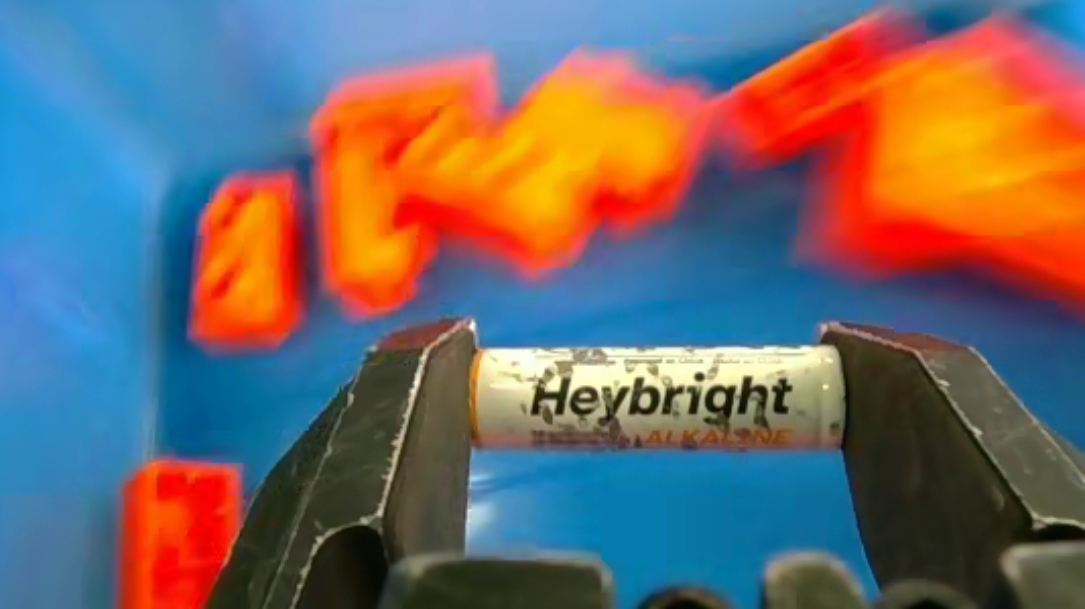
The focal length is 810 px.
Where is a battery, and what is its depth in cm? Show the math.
Pixel: (730, 398)
Endpoints: (472, 400), (843, 397)
Size in the image = √((843 − 472)² + (400 − 397)²) = 371 px
True size ≈ 4.6 cm
Distance = focal length × true size / size in the image = 810 × 4.6 / 371 = 10.0 cm
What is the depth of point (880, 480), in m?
0.09
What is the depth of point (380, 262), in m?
0.15
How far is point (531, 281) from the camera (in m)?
0.15
